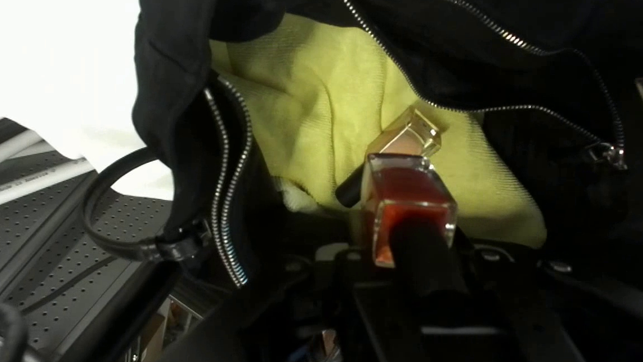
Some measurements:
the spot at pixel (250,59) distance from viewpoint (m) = 0.263
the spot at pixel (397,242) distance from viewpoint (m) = 0.130
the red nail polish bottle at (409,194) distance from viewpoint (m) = 0.140
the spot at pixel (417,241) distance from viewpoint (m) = 0.125
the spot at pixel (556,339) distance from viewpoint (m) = 0.084
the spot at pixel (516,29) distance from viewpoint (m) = 0.190
